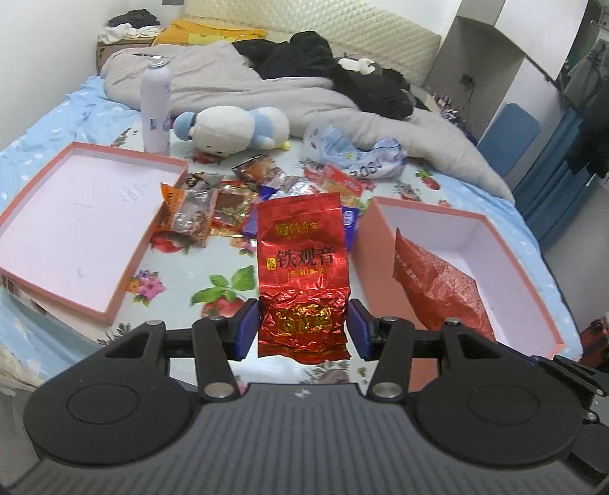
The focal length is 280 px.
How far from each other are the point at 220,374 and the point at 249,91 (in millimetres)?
801

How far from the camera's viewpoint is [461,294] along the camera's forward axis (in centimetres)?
18.2

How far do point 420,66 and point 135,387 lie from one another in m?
2.32

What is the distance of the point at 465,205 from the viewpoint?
79.4 centimetres

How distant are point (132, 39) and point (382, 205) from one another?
1.83 meters

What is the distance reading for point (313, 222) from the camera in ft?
0.57

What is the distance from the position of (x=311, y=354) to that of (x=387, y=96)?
3.300 feet

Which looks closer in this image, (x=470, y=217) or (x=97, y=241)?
(x=97, y=241)

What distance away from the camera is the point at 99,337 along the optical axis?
274mm

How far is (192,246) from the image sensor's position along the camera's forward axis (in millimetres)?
428

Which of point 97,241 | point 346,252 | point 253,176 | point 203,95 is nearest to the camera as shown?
point 346,252

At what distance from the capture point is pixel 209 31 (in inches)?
53.22

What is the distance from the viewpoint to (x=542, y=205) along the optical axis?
1.79 m

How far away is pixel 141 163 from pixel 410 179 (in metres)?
0.71

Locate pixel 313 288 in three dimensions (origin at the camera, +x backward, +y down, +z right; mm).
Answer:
(-163, 29, 5)

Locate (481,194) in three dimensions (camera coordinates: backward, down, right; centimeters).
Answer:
(-87.7, -15.8, 63.3)

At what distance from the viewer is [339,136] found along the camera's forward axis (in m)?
0.73

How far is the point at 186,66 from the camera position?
835 millimetres

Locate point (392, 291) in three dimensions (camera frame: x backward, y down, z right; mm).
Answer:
(-382, 74, 123)

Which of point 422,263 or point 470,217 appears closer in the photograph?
point 422,263

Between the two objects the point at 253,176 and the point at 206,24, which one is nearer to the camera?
the point at 253,176

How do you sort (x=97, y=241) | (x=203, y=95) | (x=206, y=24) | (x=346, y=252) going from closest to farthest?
(x=346, y=252) → (x=97, y=241) → (x=203, y=95) → (x=206, y=24)

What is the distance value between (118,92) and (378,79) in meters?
1.00
